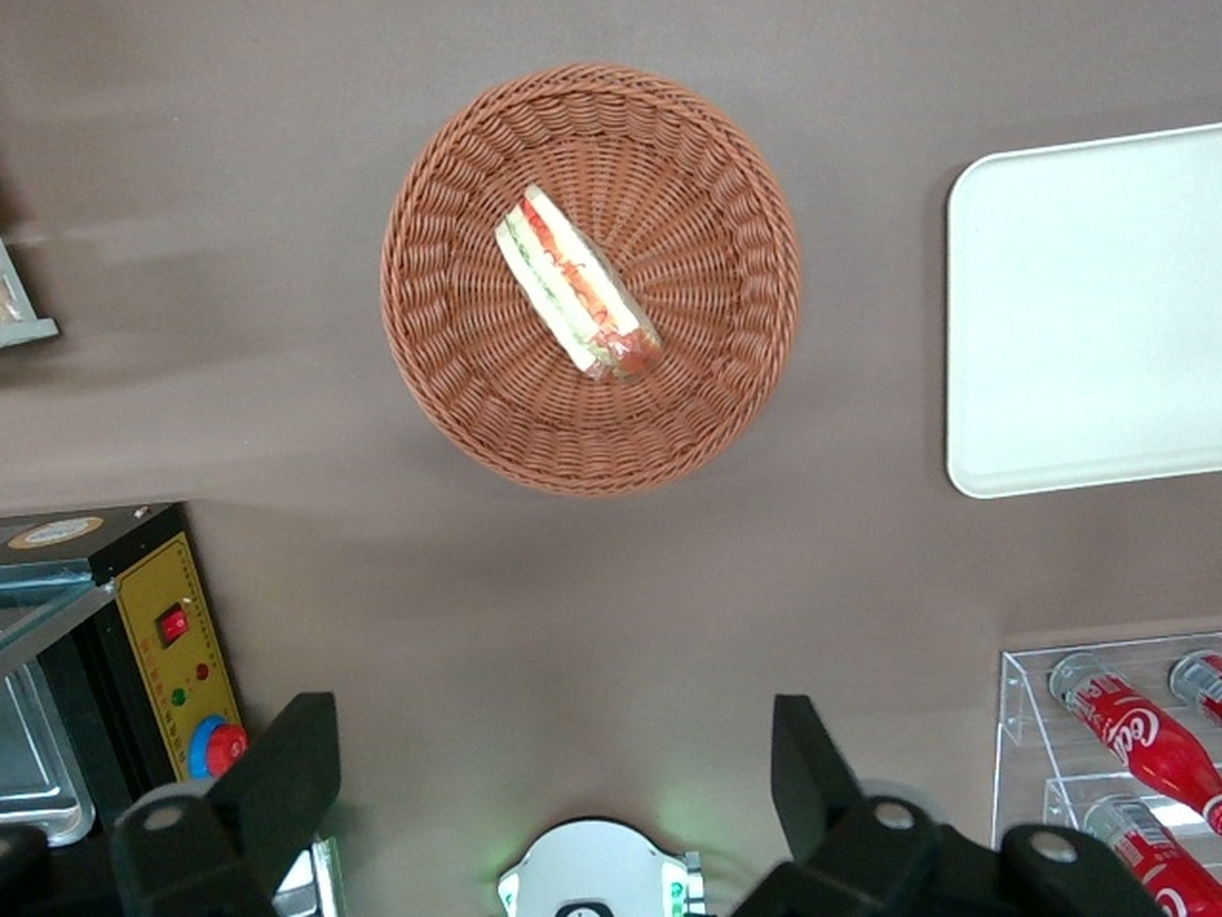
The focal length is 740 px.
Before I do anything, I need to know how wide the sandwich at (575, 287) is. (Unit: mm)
It measures about 55mm.
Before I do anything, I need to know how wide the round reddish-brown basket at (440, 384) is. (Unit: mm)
It measures about 290mm.
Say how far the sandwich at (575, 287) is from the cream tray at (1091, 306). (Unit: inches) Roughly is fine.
Looks like 16in.
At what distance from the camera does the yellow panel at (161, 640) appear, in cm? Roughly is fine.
Looks like 57cm.
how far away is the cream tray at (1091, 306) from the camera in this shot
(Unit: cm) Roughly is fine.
The depth is 57cm.
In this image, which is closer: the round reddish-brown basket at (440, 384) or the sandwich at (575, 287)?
The sandwich.
